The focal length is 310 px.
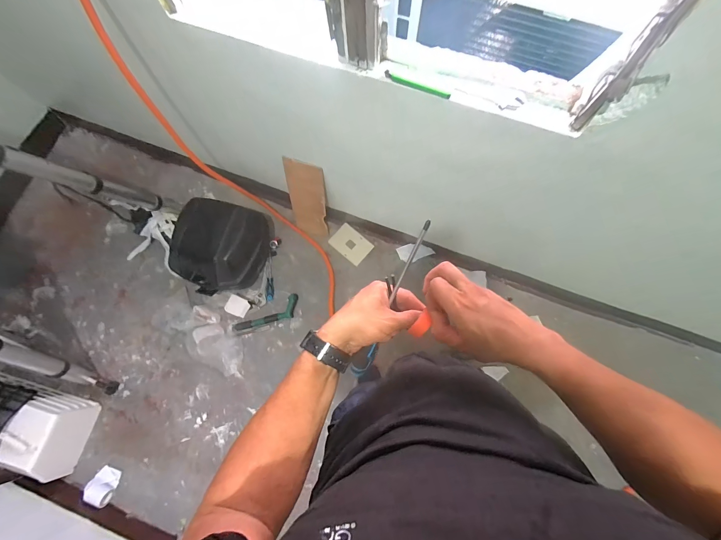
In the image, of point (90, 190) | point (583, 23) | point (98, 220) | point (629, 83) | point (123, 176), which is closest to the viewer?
point (629, 83)

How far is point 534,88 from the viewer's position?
677mm

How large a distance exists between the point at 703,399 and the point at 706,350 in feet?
0.788

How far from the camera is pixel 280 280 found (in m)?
1.545

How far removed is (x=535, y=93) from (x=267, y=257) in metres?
1.272

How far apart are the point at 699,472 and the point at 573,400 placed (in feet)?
0.322

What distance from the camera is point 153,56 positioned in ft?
3.125

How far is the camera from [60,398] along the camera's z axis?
1336 mm

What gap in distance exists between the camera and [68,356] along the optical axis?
58.36 inches

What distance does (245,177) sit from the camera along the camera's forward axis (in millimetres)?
1517

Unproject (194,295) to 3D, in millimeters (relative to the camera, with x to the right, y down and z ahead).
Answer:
(-827, 126, 1540)

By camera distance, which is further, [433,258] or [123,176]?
[123,176]

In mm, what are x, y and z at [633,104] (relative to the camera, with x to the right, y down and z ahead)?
(478, -289, 541)

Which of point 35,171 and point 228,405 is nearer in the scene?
point 35,171

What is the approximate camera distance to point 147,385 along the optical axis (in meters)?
1.444

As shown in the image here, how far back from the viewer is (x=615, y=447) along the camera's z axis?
0.314m

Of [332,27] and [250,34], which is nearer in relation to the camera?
[332,27]

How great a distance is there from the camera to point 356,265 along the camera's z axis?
5.080ft

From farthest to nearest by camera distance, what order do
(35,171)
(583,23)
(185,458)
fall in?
(185,458) > (35,171) > (583,23)

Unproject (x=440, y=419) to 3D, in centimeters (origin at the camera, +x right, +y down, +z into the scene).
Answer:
(8.2, 15.3, 31.6)

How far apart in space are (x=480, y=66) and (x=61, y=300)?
2.121m

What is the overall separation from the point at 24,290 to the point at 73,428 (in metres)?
0.835

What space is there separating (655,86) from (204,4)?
1005 millimetres
